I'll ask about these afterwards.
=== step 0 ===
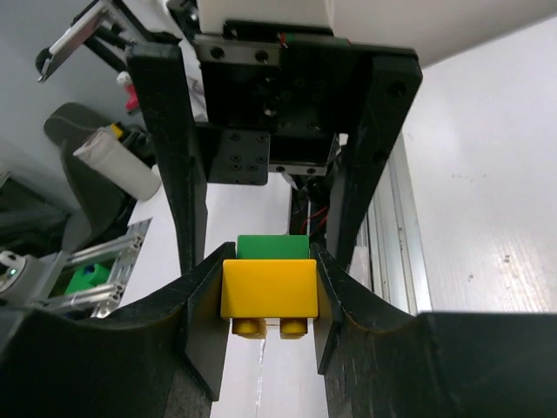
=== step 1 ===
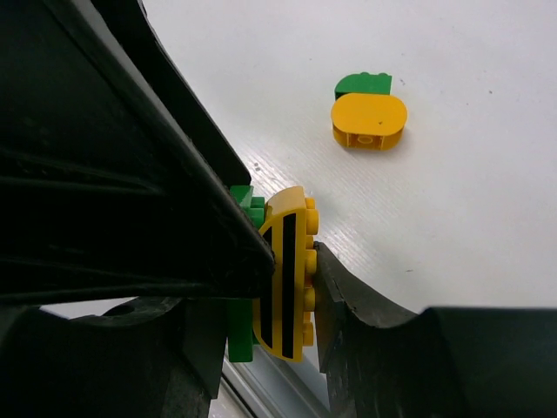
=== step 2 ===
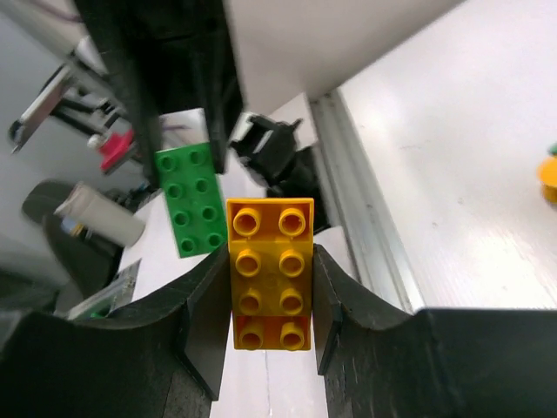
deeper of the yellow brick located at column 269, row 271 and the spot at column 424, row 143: the spot at column 424, row 143
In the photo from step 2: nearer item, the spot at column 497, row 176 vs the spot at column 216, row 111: the spot at column 216, row 111
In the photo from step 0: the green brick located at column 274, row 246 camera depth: 14.0 cm
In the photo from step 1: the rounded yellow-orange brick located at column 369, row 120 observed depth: 28.5 cm
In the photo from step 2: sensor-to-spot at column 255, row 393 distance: 43.5 cm
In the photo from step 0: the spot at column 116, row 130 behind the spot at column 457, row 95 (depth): 201.2 cm
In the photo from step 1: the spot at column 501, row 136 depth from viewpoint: 29.3 cm
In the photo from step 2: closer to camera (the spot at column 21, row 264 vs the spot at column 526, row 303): the spot at column 526, row 303
